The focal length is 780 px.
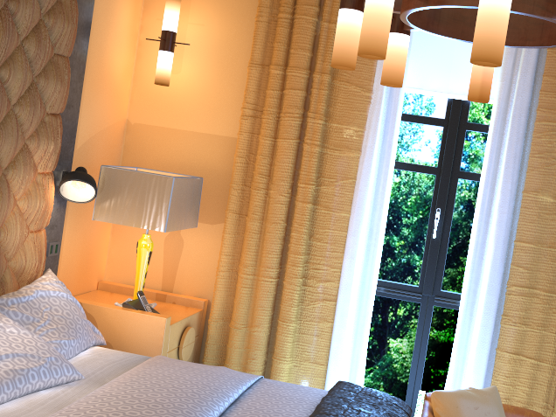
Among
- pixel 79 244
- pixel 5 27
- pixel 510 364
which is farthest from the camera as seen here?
pixel 79 244

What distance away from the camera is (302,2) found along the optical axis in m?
4.40

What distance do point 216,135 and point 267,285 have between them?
989 millimetres

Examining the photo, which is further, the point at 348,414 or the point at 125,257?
the point at 125,257

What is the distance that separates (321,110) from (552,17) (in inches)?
86.9

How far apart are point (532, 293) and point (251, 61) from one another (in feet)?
6.79

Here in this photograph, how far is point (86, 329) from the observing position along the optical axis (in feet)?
12.6

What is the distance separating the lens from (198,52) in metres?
4.78

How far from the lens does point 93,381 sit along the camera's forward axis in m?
3.43

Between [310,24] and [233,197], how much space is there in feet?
3.56

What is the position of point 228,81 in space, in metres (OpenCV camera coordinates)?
(-0.30, -0.77, 4.74)

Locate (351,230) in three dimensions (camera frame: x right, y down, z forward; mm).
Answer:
(424, 125, 4431)

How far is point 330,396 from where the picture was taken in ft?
11.3

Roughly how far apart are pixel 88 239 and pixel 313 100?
61.6 inches

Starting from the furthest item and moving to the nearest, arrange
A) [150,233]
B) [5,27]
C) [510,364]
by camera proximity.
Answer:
1. [150,233]
2. [510,364]
3. [5,27]

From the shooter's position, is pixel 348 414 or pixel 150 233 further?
pixel 150 233

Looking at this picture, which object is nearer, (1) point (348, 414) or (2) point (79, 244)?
(1) point (348, 414)

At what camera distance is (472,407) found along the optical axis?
3.42m

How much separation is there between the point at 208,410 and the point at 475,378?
1.84 m

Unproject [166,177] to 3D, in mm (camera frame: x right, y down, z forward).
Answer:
(-583, -166, 4128)

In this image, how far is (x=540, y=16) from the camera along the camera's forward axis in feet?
7.43

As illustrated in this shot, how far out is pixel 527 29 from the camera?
9.08 ft

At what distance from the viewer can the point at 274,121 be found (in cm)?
448
